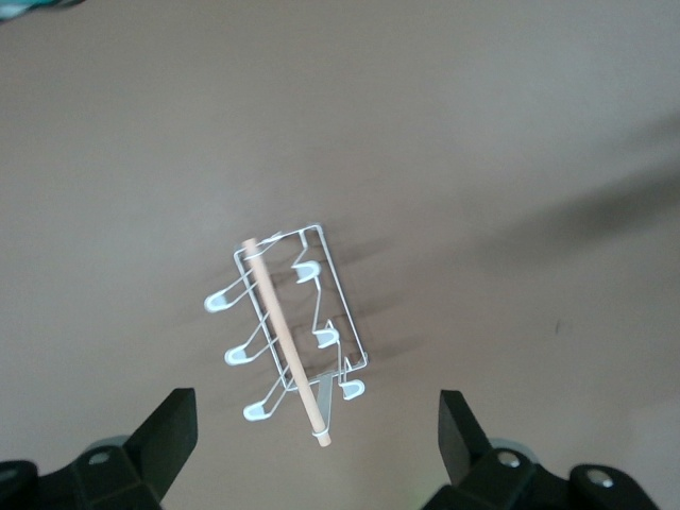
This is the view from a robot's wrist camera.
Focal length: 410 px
<question>Could you estimate how much farther pixel 398,491 is from the camera than pixel 210,26?</question>
<answer>Approx. 10.2 cm.</answer>
<question>Does pixel 24,344 lie beyond 110 cm of the camera?</question>
<answer>Nope.</answer>
<question>Depth of pixel 198,27 from the viewer?</question>
<answer>Approx. 56.9 cm.</answer>
<question>Pixel 304,180 — depth?</question>
<answer>Approx. 59.8 cm.</answer>
<question>Pixel 88,164 further away than pixel 309,391?</question>
<answer>Yep.</answer>
<question>Based on this photo, what's the distance between pixel 88,164 and pixel 309,391?</question>
<answer>Approx. 46.1 cm.</answer>
